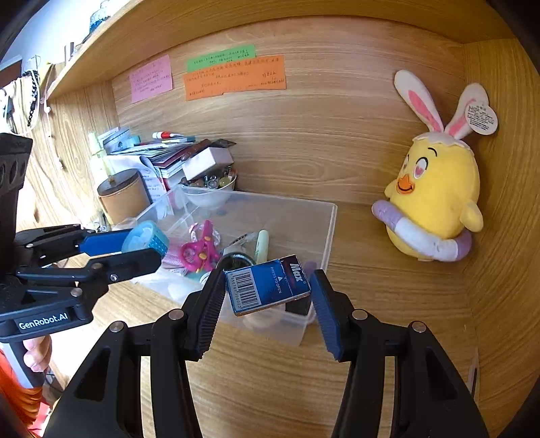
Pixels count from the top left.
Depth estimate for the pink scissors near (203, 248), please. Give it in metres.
0.263 metres
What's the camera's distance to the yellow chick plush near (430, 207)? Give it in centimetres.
18.5 centimetres
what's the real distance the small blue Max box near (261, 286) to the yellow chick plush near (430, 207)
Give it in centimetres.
21.1 centimetres
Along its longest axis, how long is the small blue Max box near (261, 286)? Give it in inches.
1.8 inches
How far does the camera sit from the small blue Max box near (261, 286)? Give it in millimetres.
116 millimetres
